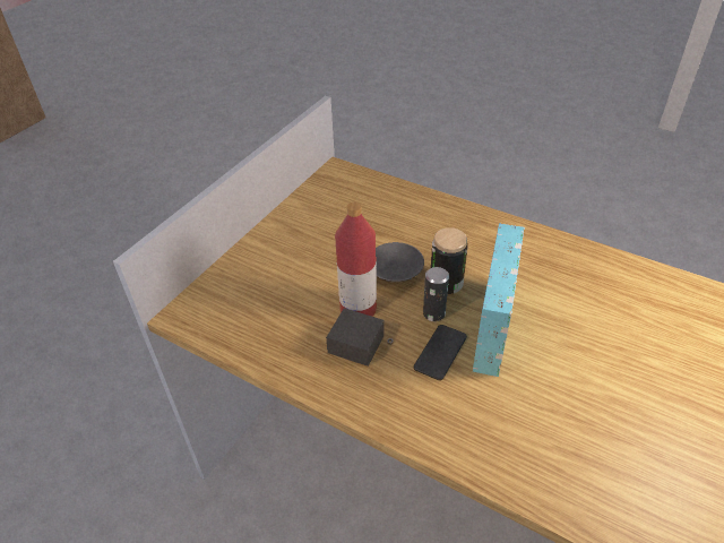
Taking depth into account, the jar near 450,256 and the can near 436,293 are 0.10 metres apart.
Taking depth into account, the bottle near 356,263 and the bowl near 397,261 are 0.29 metres apart.
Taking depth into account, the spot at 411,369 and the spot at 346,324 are 0.17 metres apart.
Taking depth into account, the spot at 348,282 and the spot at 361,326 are 0.10 metres apart.
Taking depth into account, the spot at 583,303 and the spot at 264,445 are 1.15 metres apart.
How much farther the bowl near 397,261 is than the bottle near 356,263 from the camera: 0.27 metres.
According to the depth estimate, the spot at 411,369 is 1.39 metres from the camera.
